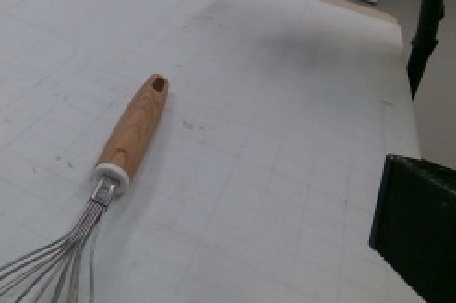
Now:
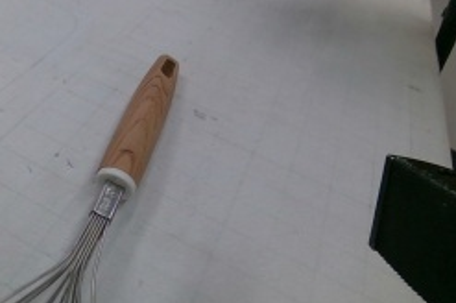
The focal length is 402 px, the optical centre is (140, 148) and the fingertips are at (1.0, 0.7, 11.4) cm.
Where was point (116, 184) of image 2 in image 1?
[111, 178]
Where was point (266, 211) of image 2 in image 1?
[250, 205]
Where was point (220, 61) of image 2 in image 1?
[207, 81]
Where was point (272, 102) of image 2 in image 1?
[255, 115]
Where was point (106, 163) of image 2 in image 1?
[102, 160]
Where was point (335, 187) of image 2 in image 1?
[313, 186]
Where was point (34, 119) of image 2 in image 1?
[37, 128]
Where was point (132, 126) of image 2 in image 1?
[125, 130]
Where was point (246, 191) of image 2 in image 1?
[231, 188]
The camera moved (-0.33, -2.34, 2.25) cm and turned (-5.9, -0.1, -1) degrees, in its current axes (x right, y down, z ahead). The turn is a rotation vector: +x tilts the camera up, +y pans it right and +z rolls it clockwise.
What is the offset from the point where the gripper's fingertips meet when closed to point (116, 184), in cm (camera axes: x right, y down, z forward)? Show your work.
Match in image 1: (111, 178)
Lens distortion: small
Corrected for the turn = (111, 178) rotated by (5.9, 0.1, 1) degrees = (112, 136)
Parallax in y = 136 − 184 = -48 px
Pixels from centre = 136 − 148 = -12 px
Depth = (focal length × move down − pixels from centre × move ahead) ÷ parallax = (402 × (-2.34) − (-12) × 2.25) ÷ (-48) = (-940.68 − (-27)) ÷ (-48) = -913.68 ÷ (-48) = 19.0 cm
Right of the camera = (x − centre x) × depth ÷ focal length = (116 − 140) × 19.0 ÷ 402 = -1.1 cm
Down from the camera = (y − centre y) × depth ÷ focal length = (184 − 148) × 19.0 ÷ 402 = 1.7 cm
From the fingertips = (right, down, depth) − fingertips = (-1.1, 1.7, 19.0) − (1.0, 0.7, 11.4) = (-2.1, 1.0, 7.6) cm
If I closed now, would that point be between the fingertips? no
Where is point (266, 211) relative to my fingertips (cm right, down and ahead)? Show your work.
Match in image 1: (250, 205)
Lens distortion: small
Corrected for the turn = (250, 205) rotated by (5.9, 0.1, 1) degrees = (249, 165)
Parallax in y = 165 − 211 = -46 px
Pixels from centre = 165 − 148 = 17 px
Depth = (focal length × move down − pixels from centre × move ahead) ÷ parallax = (402 × (-2.34) − 17 × 2.25) ÷ (-46) = (-940.68 − 38.25) ÷ (-46) = -978.93 ÷ (-46) = 21.3 cm
Right of the camera = (x − centre x) × depth ÷ focal length = (266 − 140) × 21.3 ÷ 402 = 6.7 cm
Down from the camera = (y − centre y) × depth ÷ focal length = (211 − 148) × 21.3 ÷ 402 = 3.3 cm
From the fingertips = (right, down, depth) − fingertips = (6.7, 3.3, 21.3) − (1.0, 0.7, 11.4) = (5.7, 2.6, 9.9) cm
If I closed now, would that point be between the fingertips? no
